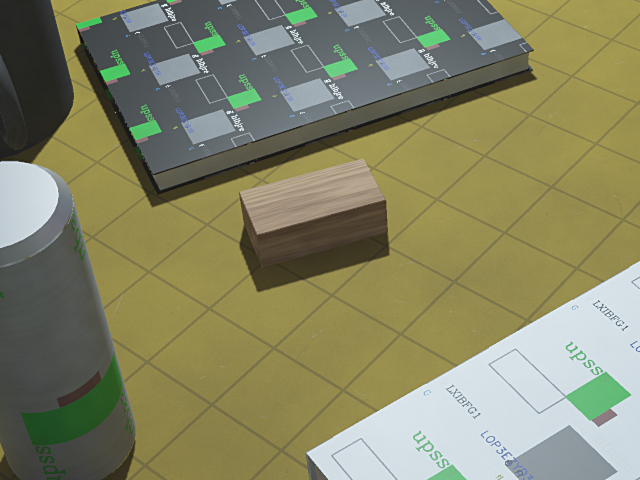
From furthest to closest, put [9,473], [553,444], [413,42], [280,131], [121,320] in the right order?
[413,42], [280,131], [121,320], [9,473], [553,444]

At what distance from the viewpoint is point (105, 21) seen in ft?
2.428

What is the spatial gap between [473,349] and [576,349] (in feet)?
0.176

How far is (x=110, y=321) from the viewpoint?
59.5 cm

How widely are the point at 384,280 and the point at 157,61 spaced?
0.195m

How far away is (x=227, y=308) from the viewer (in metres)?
0.595

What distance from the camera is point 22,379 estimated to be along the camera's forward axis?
0.477m

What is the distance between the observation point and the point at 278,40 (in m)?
0.715

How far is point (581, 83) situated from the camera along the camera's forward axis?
69.1cm

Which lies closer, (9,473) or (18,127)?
(9,473)

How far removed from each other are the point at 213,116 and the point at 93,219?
81mm

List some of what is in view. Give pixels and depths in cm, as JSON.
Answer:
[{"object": "block", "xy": [313, 212], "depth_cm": 60.5}]

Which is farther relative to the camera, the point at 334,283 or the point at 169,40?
the point at 169,40

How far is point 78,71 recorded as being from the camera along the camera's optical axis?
0.732m

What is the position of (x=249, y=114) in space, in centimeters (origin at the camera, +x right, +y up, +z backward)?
(-3.5, 6.3, -67.1)

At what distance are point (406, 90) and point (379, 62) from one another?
0.092 ft

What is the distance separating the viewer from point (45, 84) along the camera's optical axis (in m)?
0.677

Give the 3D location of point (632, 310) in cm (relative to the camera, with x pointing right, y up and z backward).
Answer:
(12.6, -2.9, -54.0)
